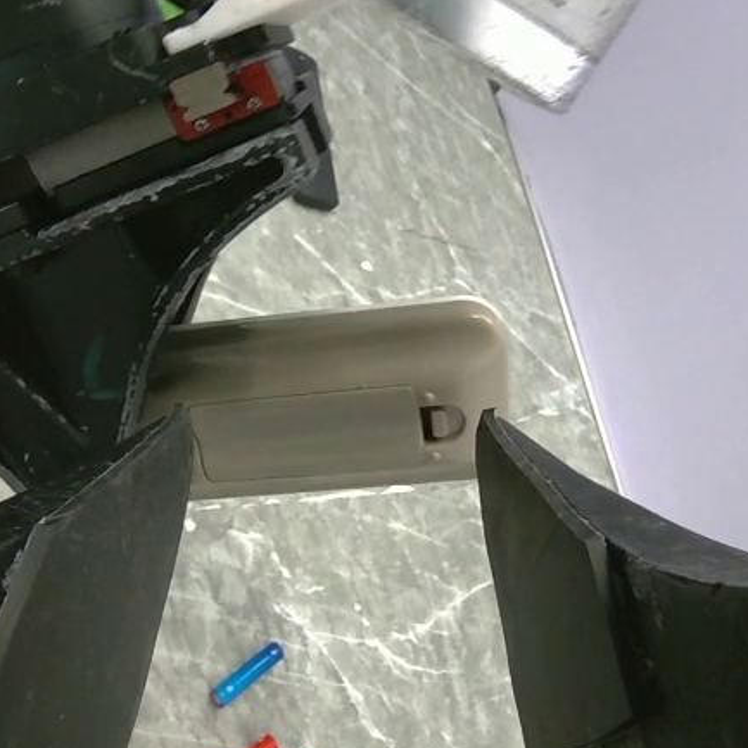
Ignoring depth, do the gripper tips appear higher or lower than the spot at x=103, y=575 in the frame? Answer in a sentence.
In the frame, the gripper tips appear higher than the spot at x=103, y=575.
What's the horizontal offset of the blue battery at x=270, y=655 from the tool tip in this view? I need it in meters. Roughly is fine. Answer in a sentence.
Taken left-right from the claw, the blue battery at x=270, y=655 is located 0.04 meters to the left.
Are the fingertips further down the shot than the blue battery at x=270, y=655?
No.
